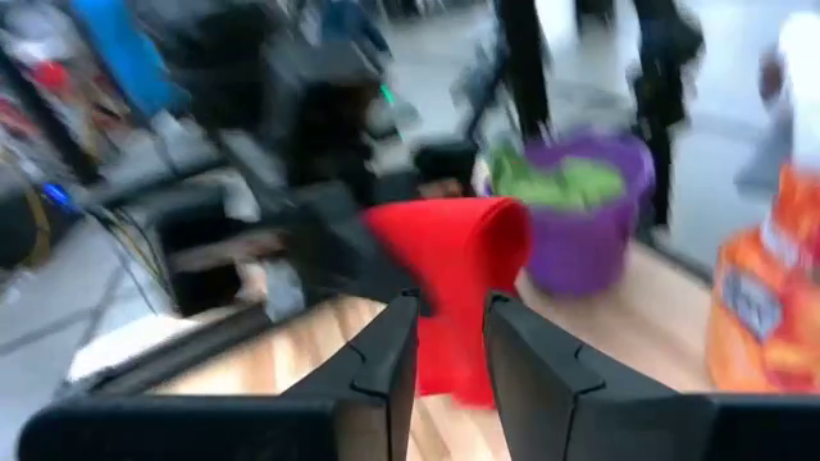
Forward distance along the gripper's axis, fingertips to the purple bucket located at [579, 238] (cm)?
25.3 centimeters.
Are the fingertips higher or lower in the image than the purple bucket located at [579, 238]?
Lower.
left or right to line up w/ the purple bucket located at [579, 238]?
Right.
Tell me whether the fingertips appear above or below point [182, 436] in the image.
Above.
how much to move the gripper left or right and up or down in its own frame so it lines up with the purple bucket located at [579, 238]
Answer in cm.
Right by 13.8 centimeters, down by 7.6 centimeters.
